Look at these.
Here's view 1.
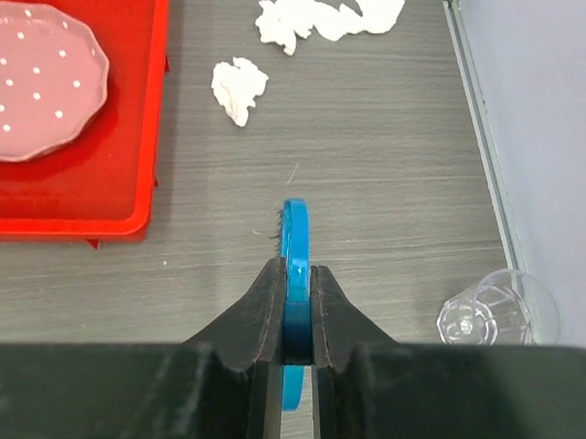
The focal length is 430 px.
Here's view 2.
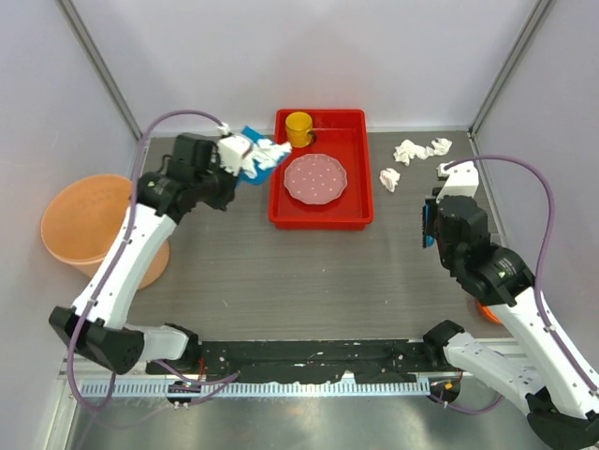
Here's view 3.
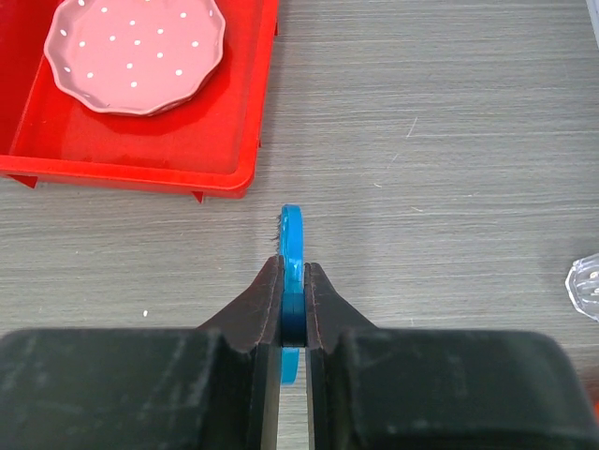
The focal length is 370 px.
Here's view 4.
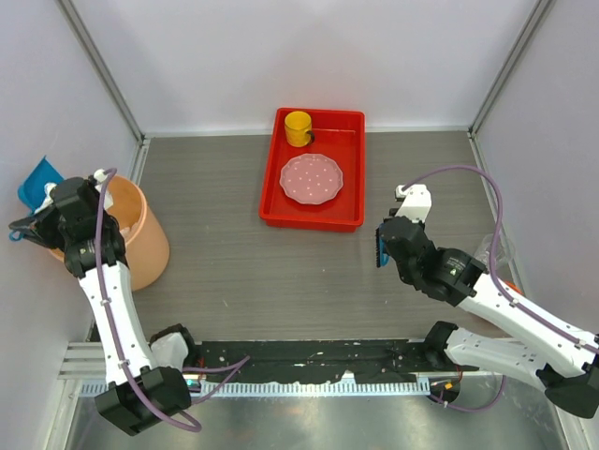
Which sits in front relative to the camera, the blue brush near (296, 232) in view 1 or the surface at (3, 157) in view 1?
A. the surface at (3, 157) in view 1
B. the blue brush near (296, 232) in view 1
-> B
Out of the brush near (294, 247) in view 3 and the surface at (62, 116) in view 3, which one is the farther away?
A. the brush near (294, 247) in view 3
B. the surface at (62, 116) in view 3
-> B
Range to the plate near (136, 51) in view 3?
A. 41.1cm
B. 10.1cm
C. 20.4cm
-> A
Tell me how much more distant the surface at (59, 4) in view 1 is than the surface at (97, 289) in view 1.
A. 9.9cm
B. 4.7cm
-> A
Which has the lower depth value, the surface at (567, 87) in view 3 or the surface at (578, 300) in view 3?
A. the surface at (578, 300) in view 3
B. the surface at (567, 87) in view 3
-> A
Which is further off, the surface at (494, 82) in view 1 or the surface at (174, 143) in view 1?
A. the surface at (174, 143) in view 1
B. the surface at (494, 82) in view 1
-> B
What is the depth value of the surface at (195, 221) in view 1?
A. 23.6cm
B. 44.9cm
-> B
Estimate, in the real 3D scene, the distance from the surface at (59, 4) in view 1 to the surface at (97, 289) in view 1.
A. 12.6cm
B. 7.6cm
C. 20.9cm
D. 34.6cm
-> D
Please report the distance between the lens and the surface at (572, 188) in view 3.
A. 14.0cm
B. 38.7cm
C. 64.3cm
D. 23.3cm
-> B
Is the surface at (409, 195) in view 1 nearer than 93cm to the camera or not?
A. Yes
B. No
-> A
